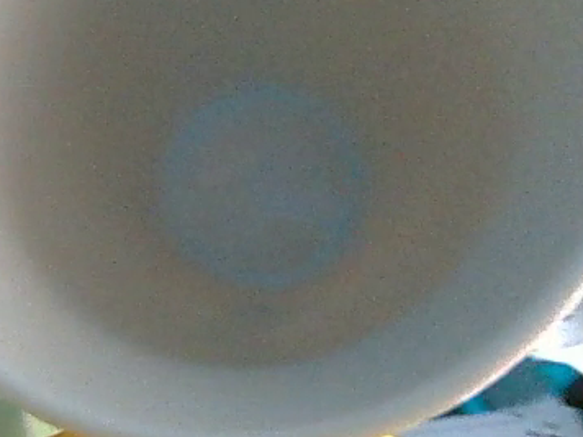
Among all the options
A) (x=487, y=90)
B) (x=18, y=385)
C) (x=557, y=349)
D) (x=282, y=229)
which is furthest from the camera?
(x=557, y=349)

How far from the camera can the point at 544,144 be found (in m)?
0.071

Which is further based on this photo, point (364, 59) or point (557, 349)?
point (557, 349)

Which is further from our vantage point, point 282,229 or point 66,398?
point 282,229

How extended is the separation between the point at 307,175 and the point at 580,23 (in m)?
0.056

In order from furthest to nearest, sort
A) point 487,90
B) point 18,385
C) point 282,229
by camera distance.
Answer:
point 282,229 → point 487,90 → point 18,385

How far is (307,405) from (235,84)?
73 millimetres

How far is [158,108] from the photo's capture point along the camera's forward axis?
11.0 cm

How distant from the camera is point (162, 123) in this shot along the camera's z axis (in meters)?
0.112

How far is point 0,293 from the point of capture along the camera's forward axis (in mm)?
63

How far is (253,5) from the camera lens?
0.102 meters

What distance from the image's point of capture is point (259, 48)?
10.9 cm

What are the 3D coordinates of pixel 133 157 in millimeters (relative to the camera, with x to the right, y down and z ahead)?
(-27, -10, 108)

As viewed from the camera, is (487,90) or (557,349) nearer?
(487,90)

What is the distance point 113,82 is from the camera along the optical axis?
0.100m

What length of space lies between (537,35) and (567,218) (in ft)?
0.076

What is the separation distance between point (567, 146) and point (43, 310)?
0.057 meters

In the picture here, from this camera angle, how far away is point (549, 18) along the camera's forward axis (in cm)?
7.1

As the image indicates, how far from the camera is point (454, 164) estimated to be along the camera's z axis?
8.9cm

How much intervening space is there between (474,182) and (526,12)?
0.021 m

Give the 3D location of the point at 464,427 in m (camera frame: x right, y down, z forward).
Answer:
(0.124, 0.153, 0.486)

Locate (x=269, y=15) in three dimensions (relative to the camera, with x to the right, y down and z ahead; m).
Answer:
(-0.004, -0.033, 0.103)
